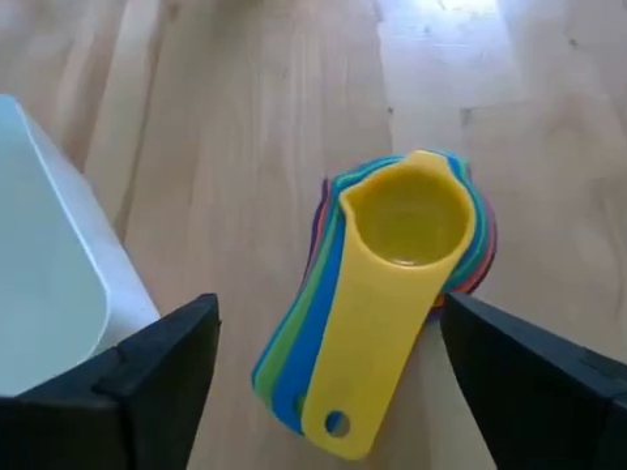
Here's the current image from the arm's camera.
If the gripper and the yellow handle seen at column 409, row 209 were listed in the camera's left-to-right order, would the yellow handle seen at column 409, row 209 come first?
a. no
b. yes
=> a. no
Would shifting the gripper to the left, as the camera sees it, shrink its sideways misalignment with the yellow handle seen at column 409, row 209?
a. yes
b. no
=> b. no
